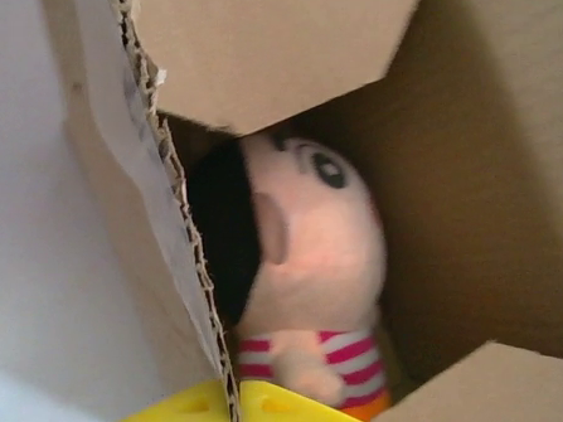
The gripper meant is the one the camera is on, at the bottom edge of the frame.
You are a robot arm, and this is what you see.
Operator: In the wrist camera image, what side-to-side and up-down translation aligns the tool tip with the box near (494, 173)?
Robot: Right by 9.7 centimeters, up by 0.9 centimeters
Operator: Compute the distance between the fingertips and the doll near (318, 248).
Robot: ~11.1 centimeters
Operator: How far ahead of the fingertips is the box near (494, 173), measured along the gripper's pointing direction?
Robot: ~10.5 centimeters
